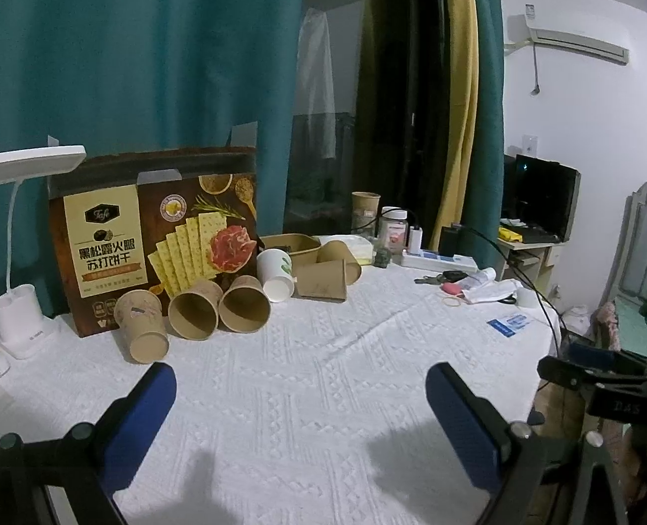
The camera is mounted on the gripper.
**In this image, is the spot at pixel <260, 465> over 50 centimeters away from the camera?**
No

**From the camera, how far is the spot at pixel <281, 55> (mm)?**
484 millimeters

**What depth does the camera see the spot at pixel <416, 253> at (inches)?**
28.6 inches

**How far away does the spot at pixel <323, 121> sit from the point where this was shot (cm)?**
141.5 centimeters

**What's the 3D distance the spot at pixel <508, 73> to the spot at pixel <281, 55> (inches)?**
84.4 inches

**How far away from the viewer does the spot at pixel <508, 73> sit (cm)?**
164.5 centimeters

